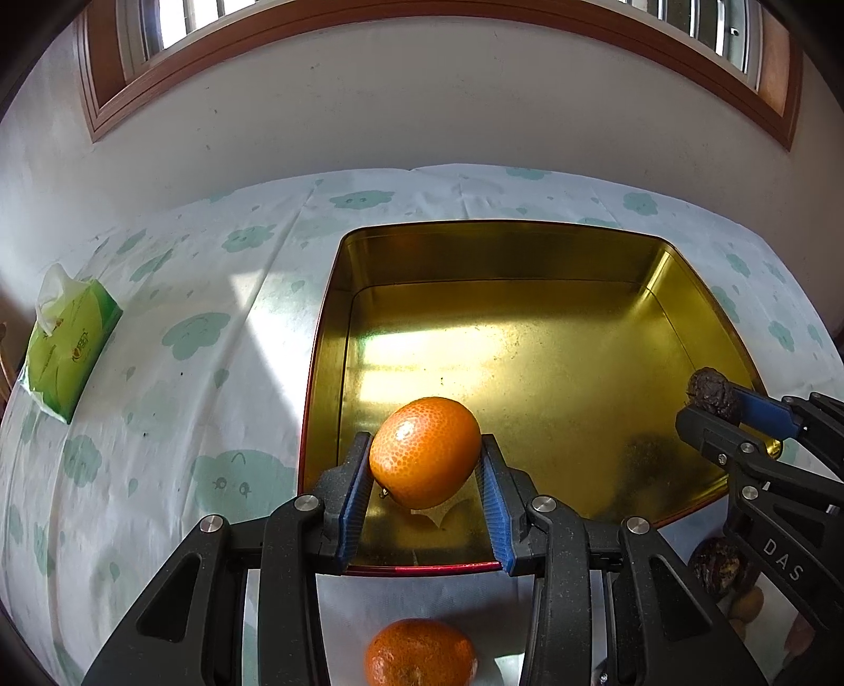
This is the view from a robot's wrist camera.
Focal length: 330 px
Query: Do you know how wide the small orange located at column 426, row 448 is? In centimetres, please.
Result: 3.8
